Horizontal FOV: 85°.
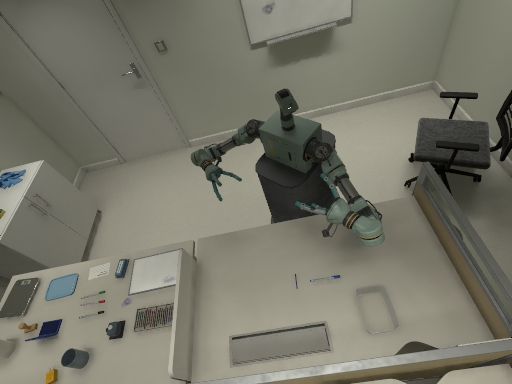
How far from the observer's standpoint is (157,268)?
1552 millimetres

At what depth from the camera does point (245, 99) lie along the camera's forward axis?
2.924 metres

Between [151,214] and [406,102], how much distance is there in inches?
114.27

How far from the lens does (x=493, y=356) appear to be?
3.188ft

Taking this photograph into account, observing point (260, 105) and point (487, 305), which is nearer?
point (487, 305)

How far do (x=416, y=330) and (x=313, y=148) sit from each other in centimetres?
86.5

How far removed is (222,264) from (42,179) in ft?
6.197

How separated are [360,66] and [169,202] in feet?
7.659

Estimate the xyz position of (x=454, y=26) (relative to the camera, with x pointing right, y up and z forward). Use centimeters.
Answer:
(176.3, 147.0, 249.9)

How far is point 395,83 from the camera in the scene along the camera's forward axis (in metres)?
2.940

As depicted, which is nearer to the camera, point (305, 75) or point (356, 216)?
point (356, 216)

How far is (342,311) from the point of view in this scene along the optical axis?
1.220 meters

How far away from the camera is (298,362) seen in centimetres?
114.3

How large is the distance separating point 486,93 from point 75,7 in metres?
3.336

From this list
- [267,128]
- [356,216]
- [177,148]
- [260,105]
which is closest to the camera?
[356,216]

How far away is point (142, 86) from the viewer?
271.5 cm

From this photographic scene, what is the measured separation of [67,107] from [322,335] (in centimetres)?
307.4

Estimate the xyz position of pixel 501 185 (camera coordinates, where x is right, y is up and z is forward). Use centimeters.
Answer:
(191.4, 5.1, 219.4)

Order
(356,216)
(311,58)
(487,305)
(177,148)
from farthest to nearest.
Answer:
(177,148) → (311,58) → (487,305) → (356,216)

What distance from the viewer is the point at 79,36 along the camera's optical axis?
91.72 inches

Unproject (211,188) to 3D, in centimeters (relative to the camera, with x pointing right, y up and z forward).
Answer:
(-45.3, 3.6, 286.5)

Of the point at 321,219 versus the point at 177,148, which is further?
the point at 177,148

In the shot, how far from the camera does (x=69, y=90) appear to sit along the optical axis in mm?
2679
